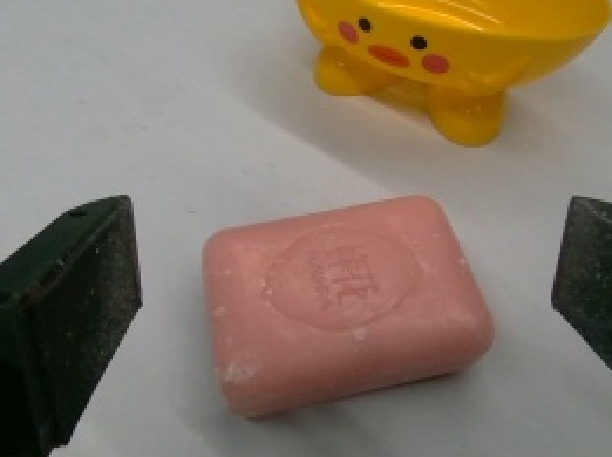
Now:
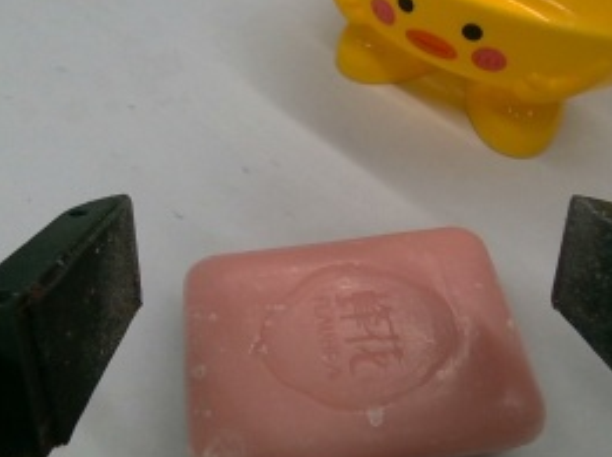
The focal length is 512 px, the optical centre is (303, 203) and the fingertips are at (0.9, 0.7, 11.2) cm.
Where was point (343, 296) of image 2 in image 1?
[329, 249]
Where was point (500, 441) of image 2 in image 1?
[460, 348]
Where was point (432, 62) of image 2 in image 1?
[393, 71]
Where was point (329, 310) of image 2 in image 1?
[319, 260]
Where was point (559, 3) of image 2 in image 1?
[494, 18]
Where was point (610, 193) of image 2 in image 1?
[551, 169]
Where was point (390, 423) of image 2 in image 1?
[372, 337]
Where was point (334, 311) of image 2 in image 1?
[323, 261]
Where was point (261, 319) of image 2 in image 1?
[266, 271]
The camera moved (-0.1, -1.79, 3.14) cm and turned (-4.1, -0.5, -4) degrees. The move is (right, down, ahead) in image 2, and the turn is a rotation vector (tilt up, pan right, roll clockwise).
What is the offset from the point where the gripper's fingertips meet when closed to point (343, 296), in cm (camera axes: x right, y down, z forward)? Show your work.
Same point in image 1: (329, 249)
Lens distortion: small
With the camera's turn undone = (329, 249) rotated by (4.1, 0.5, 4) degrees = (331, 214)
Disparity in y = 214 - 296 = -82 px
Pixels from centre = 214 - 203 = 11 px
Depth = (focal length × move down - pixels from centre × move ahead) / disparity = (512 × (-1.79) - 11 × 3.14) / (-82) = (-916.48 - 34.54) / (-82) = -951.02 / (-82) = 11.6 cm
Right of the camera = (x - centre x) × depth / focal length = (343 - 303) × 11.6 / 512 = 0.9 cm
Down from the camera = (y - centre y) × depth / focal length = (296 - 203) × 11.6 / 512 = 2.1 cm
From the fingertips = (right, down, depth) - fingertips = (0.9, 2.1, 11.6) - (0.9, 0.7, 11.2) = (0.0, 1.4, 0.4) cm
Between the fingers? maybe
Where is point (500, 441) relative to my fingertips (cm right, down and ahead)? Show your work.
Same point in image 1: (460, 348)
Lens distortion: small
With the camera's turn undone = (460, 348) rotated by (4.1, 0.5, 4) degrees = (453, 320)
Disparity in y = 320 - 441 = -121 px
Pixels from centre = 320 - 203 = 117 px
Depth = (focal length × move down - pixels from centre × move ahead) / disparity = (512 × (-1.79) - 117 × 3.14) / (-121) = (-916.48 - 367.38) / (-121) = -1283.86 / (-121) = 10.6 cm
Right of the camera = (x - centre x) × depth / focal length = (500 - 303) × 10.6 / 512 = 4.1 cm
Down from the camera = (y - centre y) × depth / focal length = (441 - 203) × 10.6 / 512 = 4.9 cm
From the fingertips = (right, down, depth) - fingertips = (4.1, 4.9, 10.6) - (0.9, 0.7, 11.2) = (3.2, 4.2, -0.6) cm
Between the fingers? no
